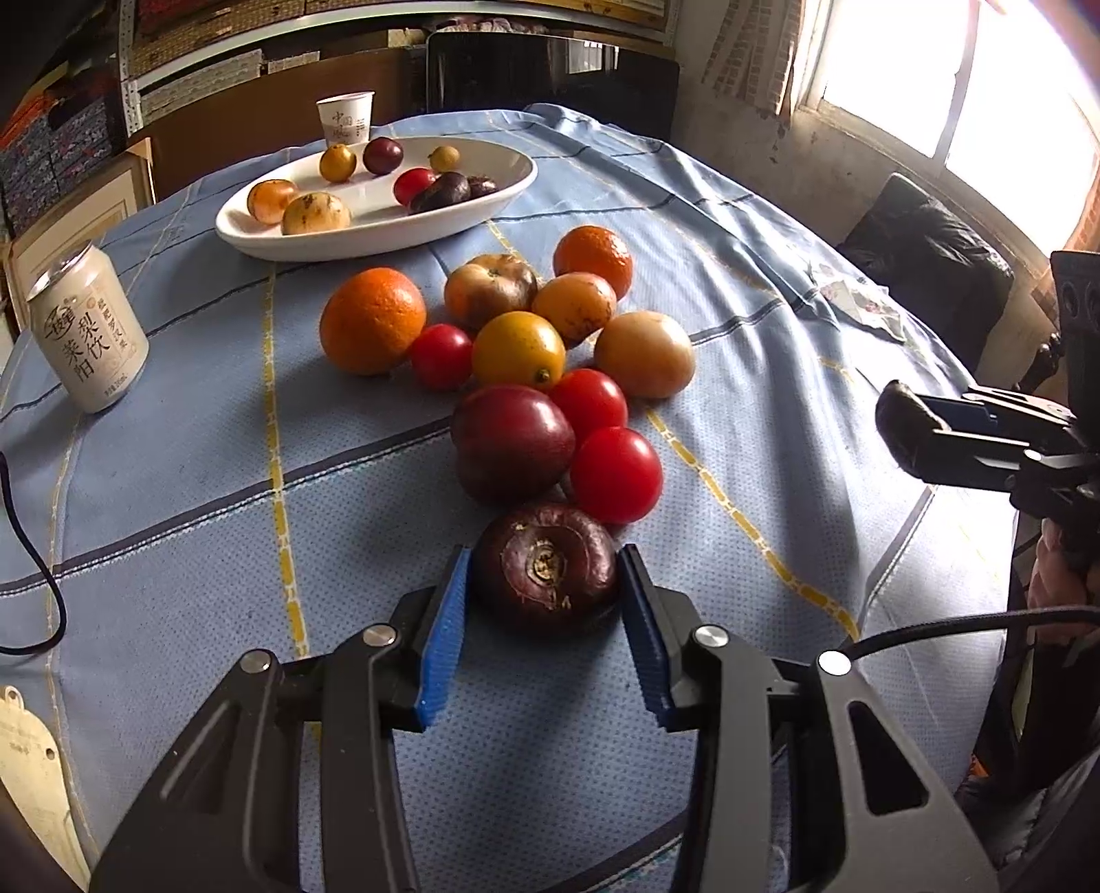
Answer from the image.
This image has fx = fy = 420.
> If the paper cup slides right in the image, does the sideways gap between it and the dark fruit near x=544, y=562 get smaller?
yes
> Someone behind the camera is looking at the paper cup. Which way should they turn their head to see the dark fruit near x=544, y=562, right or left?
right
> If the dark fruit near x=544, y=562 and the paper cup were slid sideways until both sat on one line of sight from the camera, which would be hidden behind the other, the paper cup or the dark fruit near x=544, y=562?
the paper cup
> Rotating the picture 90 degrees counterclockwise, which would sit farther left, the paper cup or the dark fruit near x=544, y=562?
the paper cup
